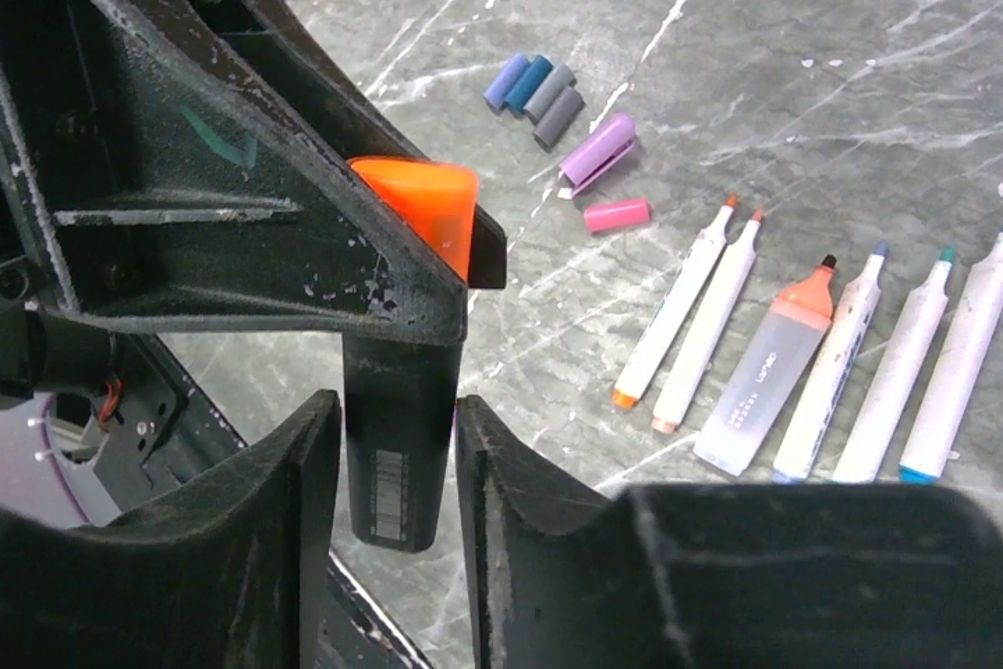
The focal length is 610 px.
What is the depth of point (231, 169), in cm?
11.5
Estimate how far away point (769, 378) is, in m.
0.262
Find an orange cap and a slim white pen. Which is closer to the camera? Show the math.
Orange cap: at (426, 188), depth ≈ 11.2 cm
Slim white pen: at (709, 243), depth ≈ 28.1 cm
Compare the depths: 11.2 < 28.1
Closer to the camera: orange cap
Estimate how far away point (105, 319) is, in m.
0.125
